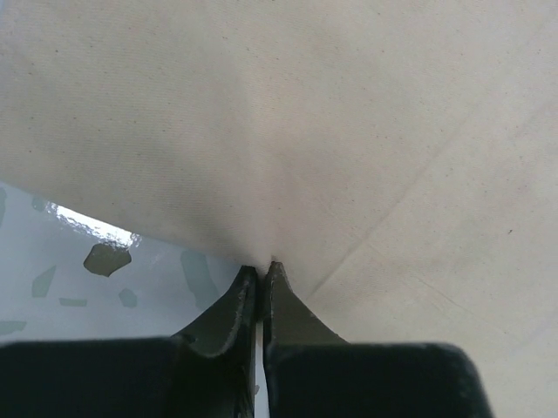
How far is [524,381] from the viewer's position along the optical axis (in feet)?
0.623

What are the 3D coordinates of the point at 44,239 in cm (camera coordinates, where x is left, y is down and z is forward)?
(9.6, 1.1, 13.4)

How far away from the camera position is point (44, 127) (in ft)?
0.416

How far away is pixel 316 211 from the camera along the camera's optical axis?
0.500 feet

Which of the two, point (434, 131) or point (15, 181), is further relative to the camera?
point (434, 131)

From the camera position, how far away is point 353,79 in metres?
0.144

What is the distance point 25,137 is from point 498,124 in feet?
0.663

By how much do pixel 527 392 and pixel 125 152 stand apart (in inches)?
9.69

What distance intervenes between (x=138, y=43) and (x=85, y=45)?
0.061 ft

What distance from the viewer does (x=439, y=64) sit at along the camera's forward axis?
0.149m

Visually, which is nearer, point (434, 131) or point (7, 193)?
point (7, 193)

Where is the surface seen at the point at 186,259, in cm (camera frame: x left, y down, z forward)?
(4.2, 2.1, 14.6)

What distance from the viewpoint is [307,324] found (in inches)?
3.26

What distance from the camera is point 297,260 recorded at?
155 mm

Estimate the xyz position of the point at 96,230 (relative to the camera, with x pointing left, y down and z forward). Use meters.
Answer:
(0.077, 0.008, 0.137)

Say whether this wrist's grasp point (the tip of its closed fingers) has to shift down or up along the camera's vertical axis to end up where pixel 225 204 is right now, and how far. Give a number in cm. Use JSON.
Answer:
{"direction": "up", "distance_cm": 2.8}

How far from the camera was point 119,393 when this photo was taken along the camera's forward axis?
0.100ft

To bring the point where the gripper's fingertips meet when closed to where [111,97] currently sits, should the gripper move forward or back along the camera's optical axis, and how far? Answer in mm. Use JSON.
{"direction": "back", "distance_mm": 19}

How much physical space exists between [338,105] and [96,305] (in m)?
0.134

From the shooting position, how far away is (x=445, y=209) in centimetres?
16.3

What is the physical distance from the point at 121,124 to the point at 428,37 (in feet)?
0.438

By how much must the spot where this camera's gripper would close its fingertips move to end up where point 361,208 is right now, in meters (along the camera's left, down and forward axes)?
(-0.043, -0.026, 0.008)

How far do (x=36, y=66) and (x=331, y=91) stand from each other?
11.3cm

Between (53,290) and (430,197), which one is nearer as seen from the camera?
(53,290)

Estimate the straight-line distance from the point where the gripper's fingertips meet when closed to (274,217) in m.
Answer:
0.022
